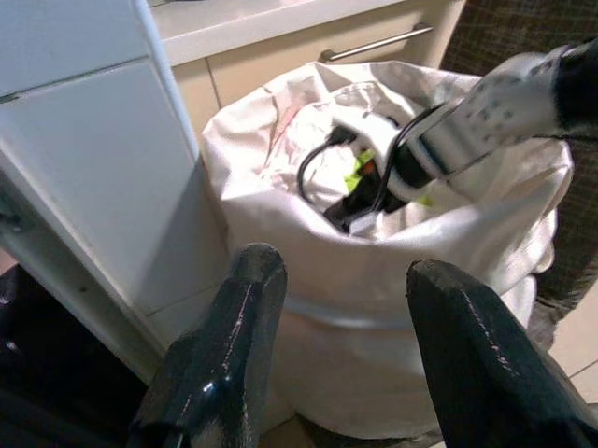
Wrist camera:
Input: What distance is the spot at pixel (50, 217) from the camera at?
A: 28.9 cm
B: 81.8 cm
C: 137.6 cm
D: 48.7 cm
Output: A
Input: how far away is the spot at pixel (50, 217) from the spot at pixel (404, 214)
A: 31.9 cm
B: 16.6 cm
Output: A
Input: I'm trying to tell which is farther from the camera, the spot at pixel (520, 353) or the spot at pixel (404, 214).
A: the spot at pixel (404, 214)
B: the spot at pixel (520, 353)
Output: A
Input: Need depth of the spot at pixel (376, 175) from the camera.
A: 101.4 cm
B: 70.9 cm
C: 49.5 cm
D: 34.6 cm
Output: D
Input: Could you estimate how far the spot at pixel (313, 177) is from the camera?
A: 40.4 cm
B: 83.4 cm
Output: A
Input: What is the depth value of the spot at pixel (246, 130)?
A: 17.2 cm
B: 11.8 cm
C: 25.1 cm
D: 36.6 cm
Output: D
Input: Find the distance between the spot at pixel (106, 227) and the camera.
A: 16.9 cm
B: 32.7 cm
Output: B
